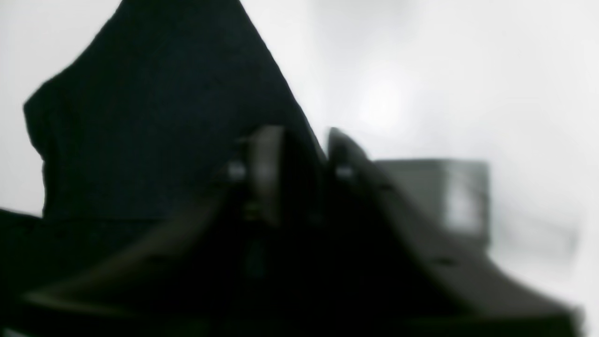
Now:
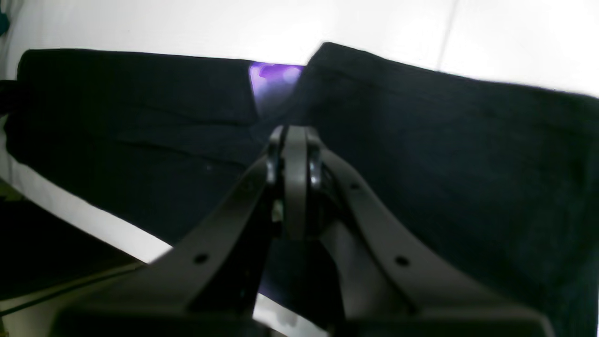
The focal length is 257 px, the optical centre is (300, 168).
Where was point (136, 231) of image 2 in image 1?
out of view
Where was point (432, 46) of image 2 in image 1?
out of view
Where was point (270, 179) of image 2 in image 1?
on the gripper
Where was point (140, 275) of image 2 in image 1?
on the gripper
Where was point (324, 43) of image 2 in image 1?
out of view
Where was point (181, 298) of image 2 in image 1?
on the gripper
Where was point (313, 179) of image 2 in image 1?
moved
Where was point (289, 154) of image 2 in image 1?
on the gripper
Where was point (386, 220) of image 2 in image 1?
on the gripper
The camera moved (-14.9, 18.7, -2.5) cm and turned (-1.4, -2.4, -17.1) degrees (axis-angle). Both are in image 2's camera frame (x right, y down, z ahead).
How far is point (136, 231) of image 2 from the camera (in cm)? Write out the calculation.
In image 1: out of view, so can't triangulate
Depth by eye ≈ 27.1 cm
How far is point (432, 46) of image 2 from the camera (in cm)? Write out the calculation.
In image 1: out of view, so can't triangulate
Depth by eye ≈ 16.3 cm
